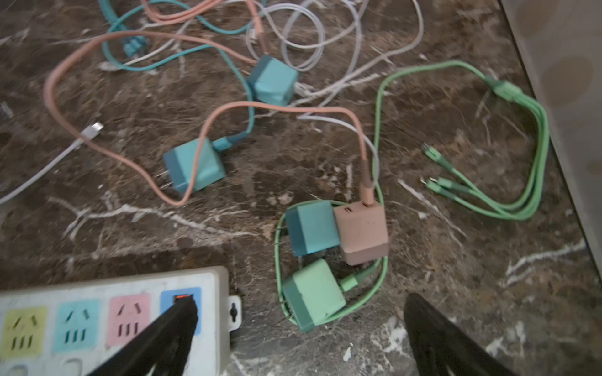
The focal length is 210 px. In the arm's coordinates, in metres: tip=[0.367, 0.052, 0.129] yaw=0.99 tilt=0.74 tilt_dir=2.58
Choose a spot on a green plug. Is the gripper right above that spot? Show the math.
Green plug: at (312, 293)
Spot straight below the gripper: (300, 278)
Gap right in the picture: about 0.010 m
Gap up in the picture: about -0.011 m
Picture right, in the arm's axes = (cos(yaw), sin(yaw)) = (cos(0.99), sin(0.99)) = (0.549, 0.836)
Picture up, in the arm's axes = (-sin(yaw), cos(yaw)) = (-0.836, 0.549)
Move = gap right * picture right + gap up * picture up = 0.010 * (0.549, 0.836) + (-0.011) * (-0.836, 0.549) = (0.015, 0.002) m
Target = tip + move = (0.367, 0.052) + (0.015, 0.002) = (0.382, 0.054) m
Distance to move = sqrt(0.015^2 + 0.002^2) = 0.015 m
Lined up (within 0.02 m)? 0.015 < 0.02, so yes
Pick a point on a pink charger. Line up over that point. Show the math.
Pink charger: at (361, 231)
Spot straight below the gripper: (300, 278)
Gap right in the picture: about 0.053 m
Gap up in the picture: about 0.036 m
Picture right, in the arm's axes = (cos(yaw), sin(yaw)) = (cos(0.99), sin(0.99)) = (0.549, 0.836)
Picture up, in the arm's axes = (-sin(yaw), cos(yaw)) = (-0.836, 0.549)
Move = gap right * picture right + gap up * picture up = 0.053 * (0.549, 0.836) + 0.036 * (-0.836, 0.549) = (-0.001, 0.064) m
Target = tip + move = (0.367, 0.052) + (-0.001, 0.064) = (0.366, 0.116) m
Distance to move = sqrt((-0.001)^2 + 0.064^2) = 0.064 m
Lined up before the move (within 0.02 m)? 0.064 >= 0.02, so no
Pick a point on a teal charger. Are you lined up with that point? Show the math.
Teal charger: at (312, 231)
Spot straight below the gripper: (300, 278)
Gap right in the picture: about 0.011 m
Gap up in the picture: about 0.037 m
Picture right, in the arm's axes = (cos(yaw), sin(yaw)) = (cos(0.99), sin(0.99)) = (0.549, 0.836)
Picture up, in the arm's axes = (-sin(yaw), cos(yaw)) = (-0.836, 0.549)
Move = gap right * picture right + gap up * picture up = 0.011 * (0.549, 0.836) + 0.037 * (-0.836, 0.549) = (-0.025, 0.030) m
Target = tip + move = (0.367, 0.052) + (-0.025, 0.030) = (0.342, 0.082) m
Distance to move = sqrt((-0.025)^2 + 0.030^2) = 0.039 m
Lined up (within 0.02 m)? 0.039 >= 0.02, so no
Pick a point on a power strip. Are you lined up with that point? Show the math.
Power strip: at (97, 285)
Spot straight below the gripper: (300, 278)
Gap right in the picture: about -0.171 m
Gap up in the picture: about -0.003 m
Picture right, in the arm's axes = (cos(yaw), sin(yaw)) = (cos(0.99), sin(0.99)) = (0.549, 0.836)
Picture up, in the arm's axes = (-sin(yaw), cos(yaw)) = (-0.836, 0.549)
Move = gap right * picture right + gap up * picture up = -0.171 * (0.549, 0.836) + (-0.003) * (-0.836, 0.549) = (-0.091, -0.145) m
Target = tip + move = (0.367, 0.052) + (-0.091, -0.145) = (0.276, -0.093) m
Distance to move = sqrt((-0.091)^2 + (-0.145)^2) = 0.171 m
Lined up (within 0.02 m)? 0.171 >= 0.02, so no
